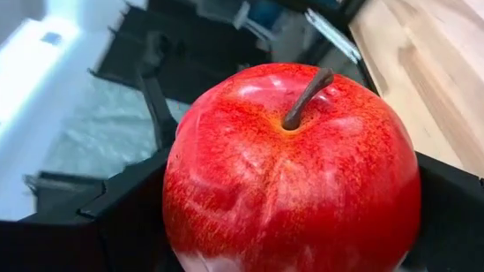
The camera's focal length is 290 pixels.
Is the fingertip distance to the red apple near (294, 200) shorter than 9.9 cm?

Yes

